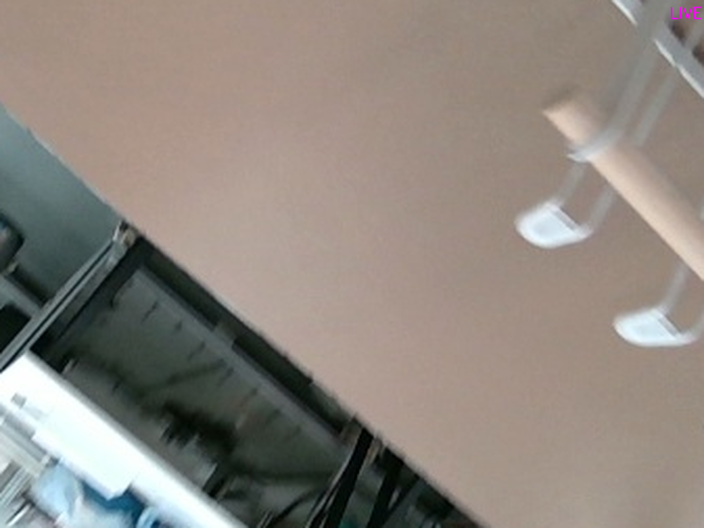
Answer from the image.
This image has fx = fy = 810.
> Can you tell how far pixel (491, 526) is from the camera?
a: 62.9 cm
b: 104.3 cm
b
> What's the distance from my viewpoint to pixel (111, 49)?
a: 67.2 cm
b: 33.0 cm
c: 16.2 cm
a
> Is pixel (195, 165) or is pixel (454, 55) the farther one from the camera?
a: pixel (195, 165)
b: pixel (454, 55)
a
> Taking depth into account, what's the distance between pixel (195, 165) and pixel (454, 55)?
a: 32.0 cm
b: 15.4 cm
a
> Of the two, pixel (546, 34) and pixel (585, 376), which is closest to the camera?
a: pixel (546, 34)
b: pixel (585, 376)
a
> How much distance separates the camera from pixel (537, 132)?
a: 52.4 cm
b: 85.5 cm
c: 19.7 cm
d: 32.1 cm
a
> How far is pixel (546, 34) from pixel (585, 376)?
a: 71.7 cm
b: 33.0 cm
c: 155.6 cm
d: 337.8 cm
b
